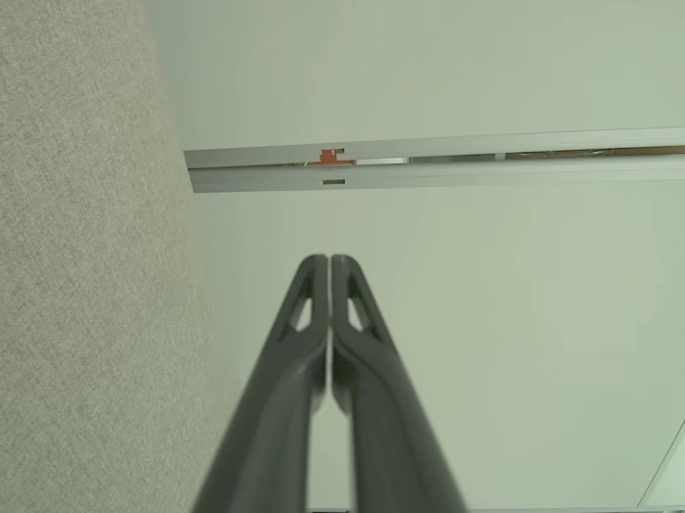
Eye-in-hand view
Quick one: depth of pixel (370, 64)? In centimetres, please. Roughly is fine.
Approx. 66 cm
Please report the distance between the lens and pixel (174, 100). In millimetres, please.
Approx. 683 mm
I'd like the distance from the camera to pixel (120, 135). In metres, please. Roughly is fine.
Approx. 0.28 m
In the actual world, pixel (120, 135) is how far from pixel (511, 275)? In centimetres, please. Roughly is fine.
Approx. 72 cm
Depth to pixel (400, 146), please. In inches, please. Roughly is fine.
Approx. 29 in
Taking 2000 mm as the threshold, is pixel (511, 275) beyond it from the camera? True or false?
False
